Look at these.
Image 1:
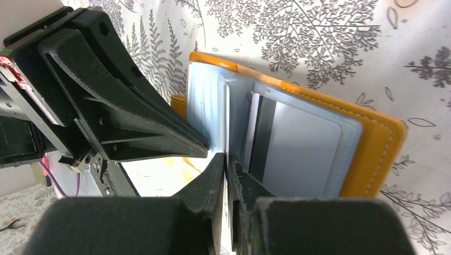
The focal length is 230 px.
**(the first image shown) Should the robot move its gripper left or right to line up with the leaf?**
right

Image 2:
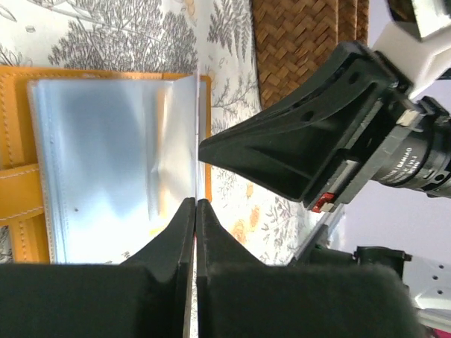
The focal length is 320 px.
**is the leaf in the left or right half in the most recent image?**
left

